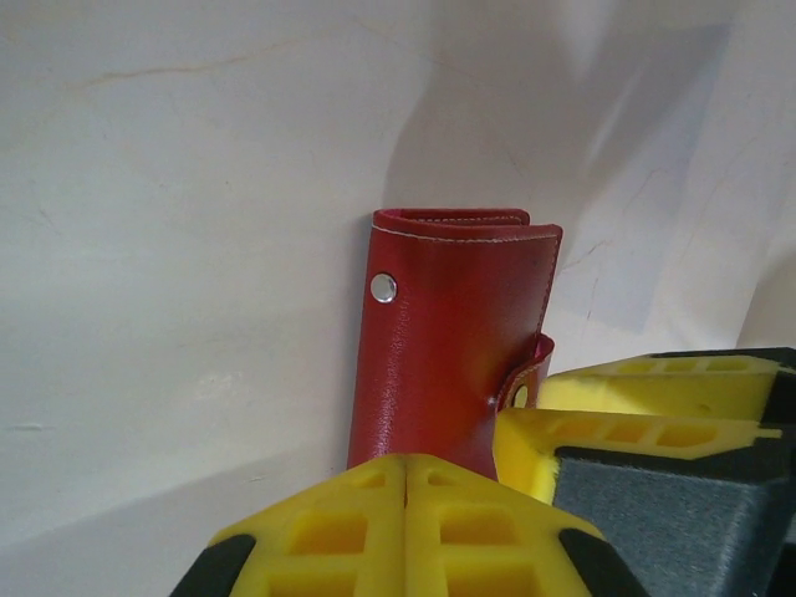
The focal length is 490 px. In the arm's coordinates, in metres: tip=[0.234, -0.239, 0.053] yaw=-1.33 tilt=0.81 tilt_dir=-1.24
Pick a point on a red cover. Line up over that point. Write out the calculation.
Red cover: pixel (452, 347)
Going straight down, the gripper lands at: (296, 405)
Error right in the picture: about 0.031 m
Error up in the picture: about 0.011 m
Picture right, in the arm's axes = (cos(yaw), sin(yaw)) = (cos(-1.33), sin(-1.33)) = (0.238, -0.971)
Picture up, in the arm's axes = (-sin(yaw), cos(yaw)) = (0.971, 0.238)
Move = error right * picture right + error up * picture up = 0.031 * (0.238, -0.971) + 0.011 * (0.971, 0.238) = (0.018, -0.027) m
New position = tip + move = (0.234, -0.239) + (0.018, -0.027) = (0.252, -0.266) m
Distance to move = sqrt(0.018^2 + (-0.027)^2) = 0.032 m
Already lined up (within 0.02 m)? 0.032 >= 0.02, so no
